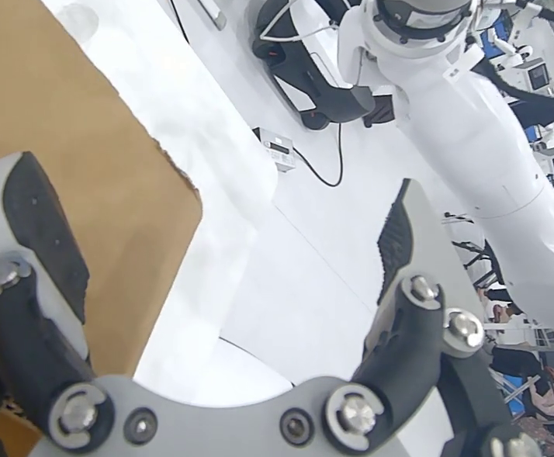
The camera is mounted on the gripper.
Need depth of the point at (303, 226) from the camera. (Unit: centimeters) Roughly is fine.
184 cm
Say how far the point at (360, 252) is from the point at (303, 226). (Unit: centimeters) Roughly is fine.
57 cm
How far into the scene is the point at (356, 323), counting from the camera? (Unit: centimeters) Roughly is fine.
213 cm
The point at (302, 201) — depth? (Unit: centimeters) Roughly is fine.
186 cm
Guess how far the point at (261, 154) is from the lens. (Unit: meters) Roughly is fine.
0.53 m
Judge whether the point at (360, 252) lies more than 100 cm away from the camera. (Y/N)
Y
